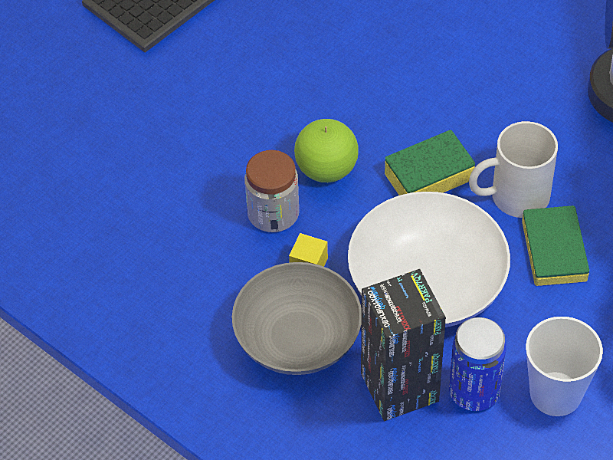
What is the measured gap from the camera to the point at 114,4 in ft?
8.02

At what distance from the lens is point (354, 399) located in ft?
6.84

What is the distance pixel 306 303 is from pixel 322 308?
0.88 inches

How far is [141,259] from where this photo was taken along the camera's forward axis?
221.0cm

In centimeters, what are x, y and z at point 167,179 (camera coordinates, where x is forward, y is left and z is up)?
(228.5, 18.2, 6.7)

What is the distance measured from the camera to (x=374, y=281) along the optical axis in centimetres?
216.8

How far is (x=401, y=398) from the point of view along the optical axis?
203.6cm

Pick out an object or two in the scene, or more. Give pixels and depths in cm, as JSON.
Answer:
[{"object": "cube", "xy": [309, 251], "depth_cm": 216.7}, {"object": "jar", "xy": [477, 364], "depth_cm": 198.7}]

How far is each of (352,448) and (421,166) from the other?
1.320 feet

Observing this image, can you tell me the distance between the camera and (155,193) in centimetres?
227.1

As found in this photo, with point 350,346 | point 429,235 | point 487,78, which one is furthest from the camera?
point 487,78

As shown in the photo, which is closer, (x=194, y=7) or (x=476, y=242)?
(x=476, y=242)

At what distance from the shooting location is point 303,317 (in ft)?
7.05

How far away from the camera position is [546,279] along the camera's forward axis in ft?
7.09

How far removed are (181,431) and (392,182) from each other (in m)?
0.44

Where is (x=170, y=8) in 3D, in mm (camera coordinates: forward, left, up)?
(2438, 190, 310)

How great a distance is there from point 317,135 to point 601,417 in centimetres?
50.7

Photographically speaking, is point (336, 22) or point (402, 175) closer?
point (402, 175)
